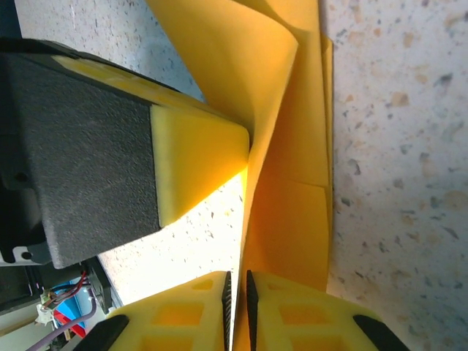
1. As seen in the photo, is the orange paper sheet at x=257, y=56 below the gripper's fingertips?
no
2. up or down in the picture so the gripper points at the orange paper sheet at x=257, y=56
up
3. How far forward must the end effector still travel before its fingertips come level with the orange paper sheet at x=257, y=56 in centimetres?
2.6 cm
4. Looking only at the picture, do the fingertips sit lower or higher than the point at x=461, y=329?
higher
